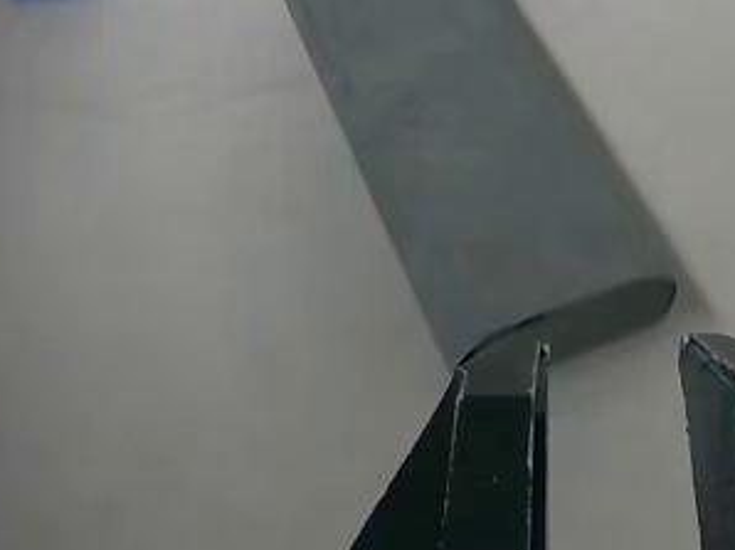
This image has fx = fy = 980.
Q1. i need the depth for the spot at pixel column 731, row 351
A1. About 7.6 centimeters

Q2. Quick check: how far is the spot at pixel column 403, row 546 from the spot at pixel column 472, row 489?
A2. About 0.5 centimeters

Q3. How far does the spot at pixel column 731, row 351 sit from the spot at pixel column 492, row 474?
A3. About 2.8 centimeters

